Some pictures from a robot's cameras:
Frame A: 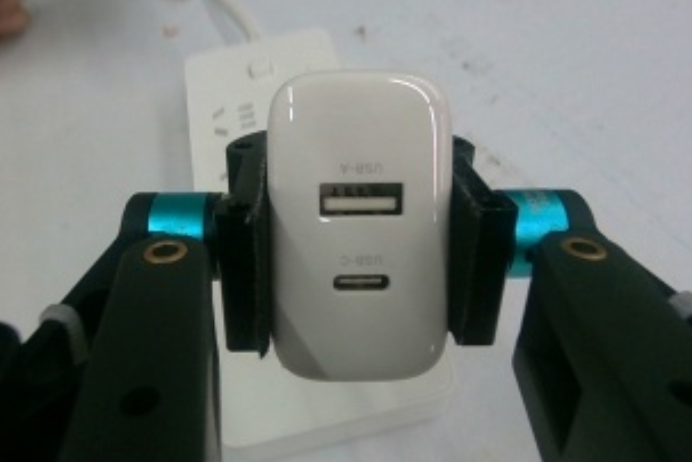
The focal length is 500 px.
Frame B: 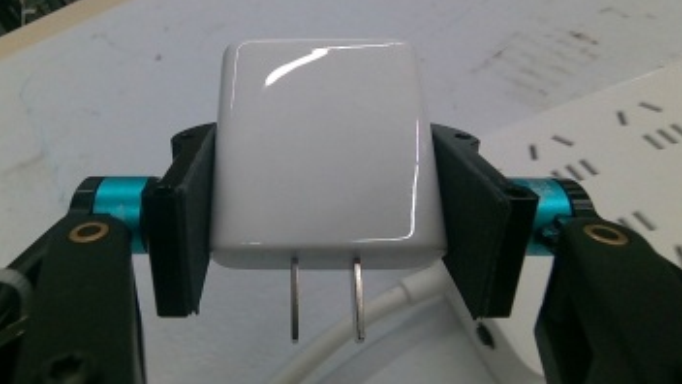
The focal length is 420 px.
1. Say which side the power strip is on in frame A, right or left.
Left
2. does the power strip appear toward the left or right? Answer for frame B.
Right
